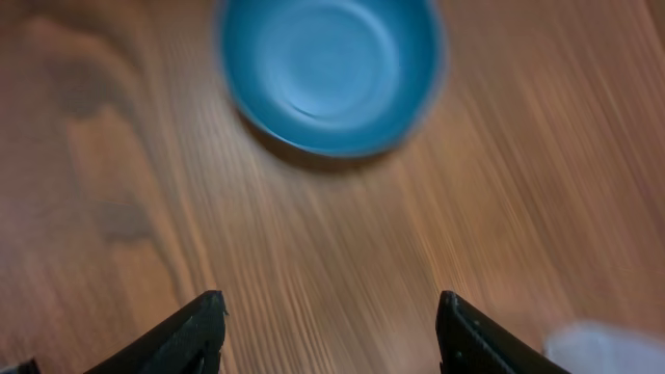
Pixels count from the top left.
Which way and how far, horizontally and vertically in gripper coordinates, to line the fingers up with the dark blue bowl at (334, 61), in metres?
Right by 0.001 meters; up by 0.037 meters.

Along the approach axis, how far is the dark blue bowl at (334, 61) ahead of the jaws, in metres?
0.291 meters.

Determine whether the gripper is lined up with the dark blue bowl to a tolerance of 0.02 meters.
No.

